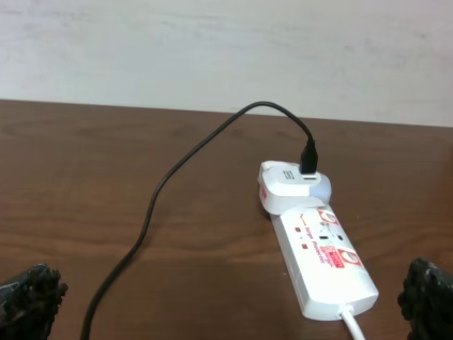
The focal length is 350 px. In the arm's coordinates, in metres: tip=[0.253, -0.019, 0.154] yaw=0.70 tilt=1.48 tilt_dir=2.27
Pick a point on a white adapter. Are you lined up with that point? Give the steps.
White adapter: at (336, 290)
Spot straight below the gripper: below the image
Error right in the image: about 0.100 m
Error up in the image: about 0.128 m
Image right, in the arm's axes = (cos(yaw), sin(yaw)) = (cos(0.70), sin(0.70)) = (0.765, 0.644)
Image up, in the arm's axes = (-sin(yaw), cos(yaw)) = (-0.644, 0.765)
Move = error right * image right + error up * image up = 0.100 * (0.765, 0.644) + 0.128 * (-0.644, 0.765) = (-0.006, 0.162) m
Goal = tip + move = (0.253, -0.019) + (-0.006, 0.162) = (0.247, 0.143) m
Length of the move = sqrt((-0.006)^2 + 0.162^2) = 0.162 m
Lined up (within 0.02 m)? 0.162 >= 0.02, so no
